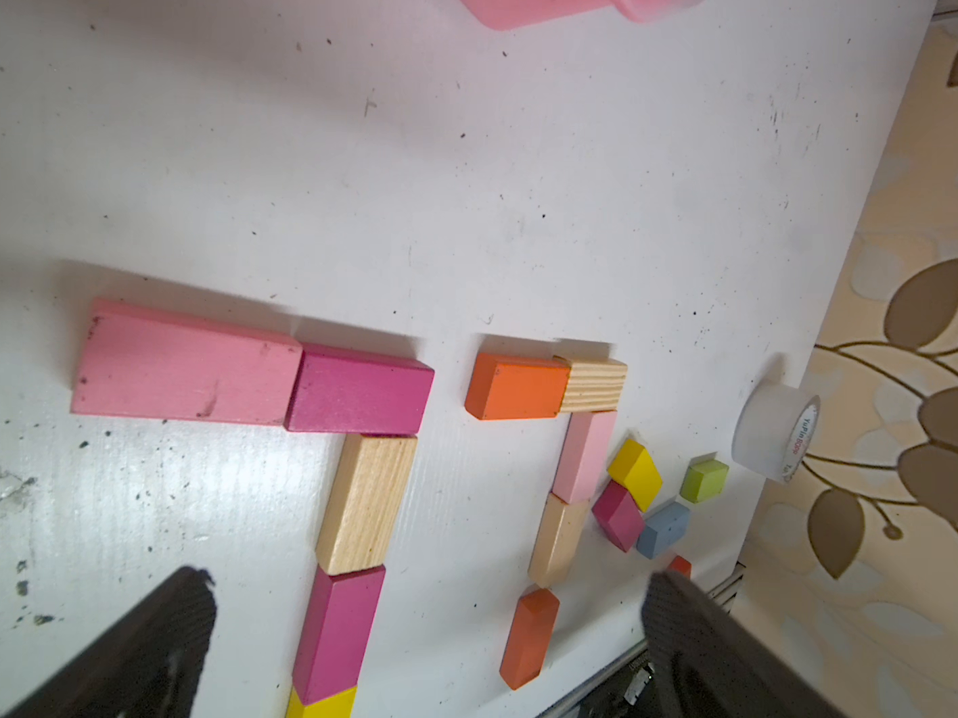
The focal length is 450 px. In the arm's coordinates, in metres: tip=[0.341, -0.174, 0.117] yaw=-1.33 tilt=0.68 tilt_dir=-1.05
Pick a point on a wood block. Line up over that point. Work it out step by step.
Wood block: pixel (368, 490)
Where the gripper would land: (282, 429)
Offset right in the picture ≈ 0.034 m
Offset up in the picture ≈ -0.038 m
Picture right, in the arm's axes = (cos(yaw), sin(yaw)) = (cos(-1.33), sin(-1.33)) = (0.238, -0.971)
Picture up, in the arm's axes = (-sin(yaw), cos(yaw)) = (0.971, 0.238)
Move = offset right · picture right + offset up · picture up = 0.034 · (0.238, -0.971) + (-0.038) · (0.971, 0.238) = (-0.029, -0.042) m
Target = tip + move = (0.341, -0.174) + (-0.029, -0.042) = (0.312, -0.216) m
Length of the move = √((-0.029)² + (-0.042)²) = 0.051 m
Lined up to begin with (within 0.02 m)? 0.051 ≥ 0.02, so no
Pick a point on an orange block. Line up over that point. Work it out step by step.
Orange block: pixel (517, 385)
Where the gripper would land: (282, 429)
Offset right in the picture ≈ 0.119 m
Offset up in the picture ≈ -0.014 m, after correcting for the viewing angle (in raw pixels, the point is above the landing spot)
Picture right, in the arm's axes = (cos(yaw), sin(yaw)) = (cos(-1.33), sin(-1.33)) = (0.238, -0.971)
Picture up, in the arm's axes = (-sin(yaw), cos(yaw)) = (0.971, 0.238)
Move = offset right · picture right + offset up · picture up = 0.119 · (0.238, -0.971) + (-0.014) · (0.971, 0.238) = (0.015, -0.119) m
Target = tip + move = (0.341, -0.174) + (0.015, -0.119) = (0.356, -0.293) m
Length of the move = √(0.015² + (-0.119)²) = 0.120 m
Lined up to begin with (within 0.02 m)? 0.120 ≥ 0.02, so no
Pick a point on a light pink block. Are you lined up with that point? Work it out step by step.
Light pink block: pixel (584, 453)
Where the gripper would land: (282, 429)
Offset right in the picture ≈ 0.187 m
Offset up in the picture ≈ -0.075 m
Picture right, in the arm's axes = (cos(yaw), sin(yaw)) = (cos(-1.33), sin(-1.33)) = (0.238, -0.971)
Picture up, in the arm's axes = (-sin(yaw), cos(yaw)) = (0.971, 0.238)
Move = offset right · picture right + offset up · picture up = 0.187 · (0.238, -0.971) + (-0.075) · (0.971, 0.238) = (-0.028, -0.199) m
Target = tip + move = (0.341, -0.174) + (-0.028, -0.199) = (0.313, -0.373) m
Length of the move = √((-0.028)² + (-0.199)²) = 0.201 m
Lined up (within 0.02 m)? 0.201 ≥ 0.02, so no
